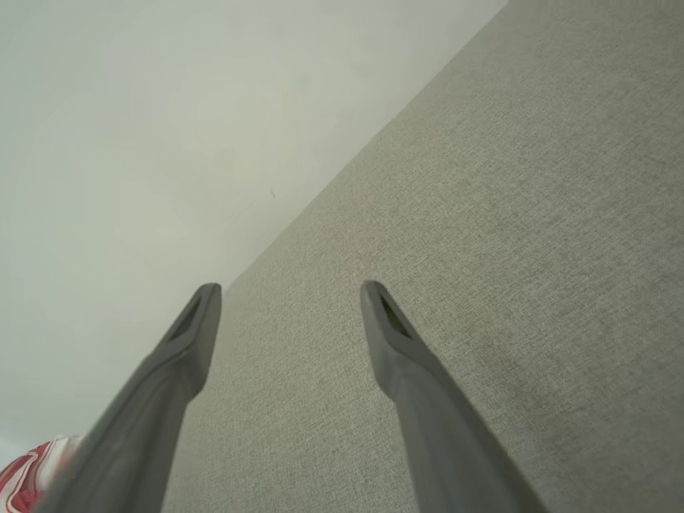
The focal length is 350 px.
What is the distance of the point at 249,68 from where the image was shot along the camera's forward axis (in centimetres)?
52.7

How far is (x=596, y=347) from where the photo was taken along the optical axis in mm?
146

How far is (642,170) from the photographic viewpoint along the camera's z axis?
0.174 metres

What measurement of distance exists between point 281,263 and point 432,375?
329 millimetres

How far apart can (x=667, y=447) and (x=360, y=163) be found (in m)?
0.348

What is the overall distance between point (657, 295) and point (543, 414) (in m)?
0.063

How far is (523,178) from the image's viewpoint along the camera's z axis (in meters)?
0.219

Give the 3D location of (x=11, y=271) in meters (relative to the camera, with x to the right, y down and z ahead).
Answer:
(-0.672, 0.028, 0.629)

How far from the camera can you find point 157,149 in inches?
22.07

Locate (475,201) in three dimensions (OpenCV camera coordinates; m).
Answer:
(0.085, -0.035, 0.235)

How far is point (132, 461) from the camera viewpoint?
55 mm

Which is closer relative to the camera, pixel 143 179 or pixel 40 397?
pixel 143 179

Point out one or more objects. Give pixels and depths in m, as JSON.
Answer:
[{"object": "garment", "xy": [29, 477], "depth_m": 0.400}]

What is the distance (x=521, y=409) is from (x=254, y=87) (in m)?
0.547

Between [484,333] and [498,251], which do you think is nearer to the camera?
[484,333]

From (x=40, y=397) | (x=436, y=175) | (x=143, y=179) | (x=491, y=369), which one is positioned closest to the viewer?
(x=491, y=369)

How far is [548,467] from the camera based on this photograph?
0.444ft

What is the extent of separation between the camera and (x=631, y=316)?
0.144 meters
